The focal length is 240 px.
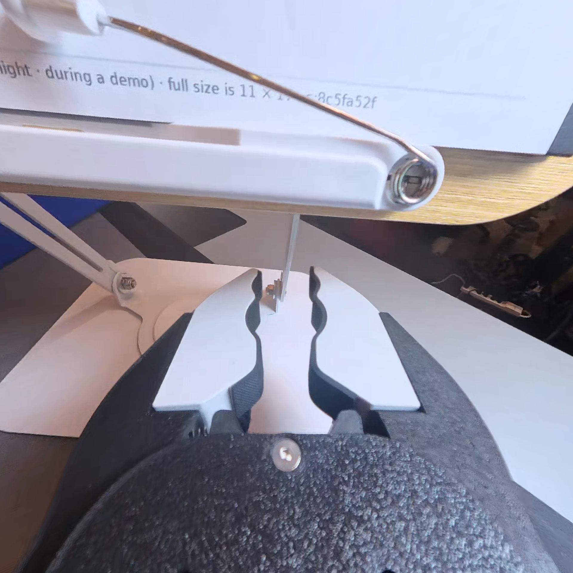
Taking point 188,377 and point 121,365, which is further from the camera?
point 121,365

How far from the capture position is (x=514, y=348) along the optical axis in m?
0.218

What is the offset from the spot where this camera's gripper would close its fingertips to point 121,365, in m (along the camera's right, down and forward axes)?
(-0.124, 0.068, 0.037)

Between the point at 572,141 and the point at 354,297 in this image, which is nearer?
the point at 572,141

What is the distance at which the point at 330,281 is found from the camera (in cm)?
11.4

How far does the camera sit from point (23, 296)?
22.0cm

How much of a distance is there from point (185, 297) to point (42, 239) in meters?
0.106

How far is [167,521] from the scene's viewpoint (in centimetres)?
4.1

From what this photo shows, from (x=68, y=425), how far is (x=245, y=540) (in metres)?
0.178

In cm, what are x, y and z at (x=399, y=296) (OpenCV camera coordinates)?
(12.0, 1.1, 25.6)

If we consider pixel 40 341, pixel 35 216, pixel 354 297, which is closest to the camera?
pixel 354 297

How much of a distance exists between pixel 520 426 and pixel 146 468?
0.237 metres

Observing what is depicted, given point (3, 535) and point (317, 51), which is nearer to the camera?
point (317, 51)

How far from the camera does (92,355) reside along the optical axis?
185mm

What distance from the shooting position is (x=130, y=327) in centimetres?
20.6

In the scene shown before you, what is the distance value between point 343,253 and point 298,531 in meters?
0.285

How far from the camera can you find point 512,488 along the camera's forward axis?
1.91 inches

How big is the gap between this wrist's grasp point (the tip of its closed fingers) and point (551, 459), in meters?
0.211

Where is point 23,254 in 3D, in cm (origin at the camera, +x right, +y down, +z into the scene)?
(-28.4, -3.4, 25.9)

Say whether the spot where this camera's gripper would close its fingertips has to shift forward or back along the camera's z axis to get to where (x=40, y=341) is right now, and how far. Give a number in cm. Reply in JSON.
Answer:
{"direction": "forward", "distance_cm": 4.6}

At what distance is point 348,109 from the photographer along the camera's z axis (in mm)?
60

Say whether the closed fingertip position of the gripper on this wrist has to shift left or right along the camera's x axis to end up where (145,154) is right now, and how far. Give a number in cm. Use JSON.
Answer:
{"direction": "left", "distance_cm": 3.3}

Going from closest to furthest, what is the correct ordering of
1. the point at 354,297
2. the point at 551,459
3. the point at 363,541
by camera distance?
the point at 363,541
the point at 354,297
the point at 551,459

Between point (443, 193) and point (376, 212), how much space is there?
0.064 feet

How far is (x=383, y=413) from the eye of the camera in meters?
0.061

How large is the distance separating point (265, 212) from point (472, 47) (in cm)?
32.5

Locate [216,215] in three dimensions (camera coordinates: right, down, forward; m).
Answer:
(-0.101, -0.104, 0.350)
